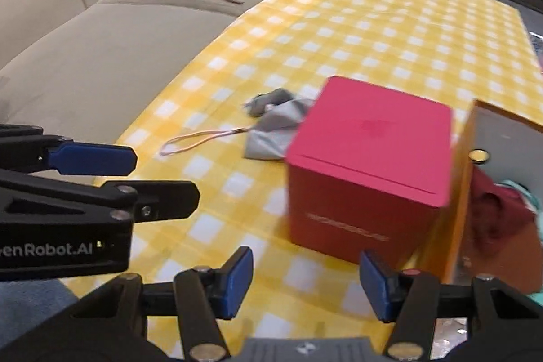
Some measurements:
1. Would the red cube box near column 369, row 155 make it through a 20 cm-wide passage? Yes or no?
Yes.
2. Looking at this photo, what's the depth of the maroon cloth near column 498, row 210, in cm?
25.1 cm.
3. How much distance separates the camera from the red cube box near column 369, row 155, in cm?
24.0 cm.
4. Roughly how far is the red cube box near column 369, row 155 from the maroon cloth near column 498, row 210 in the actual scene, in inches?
4.9 in.
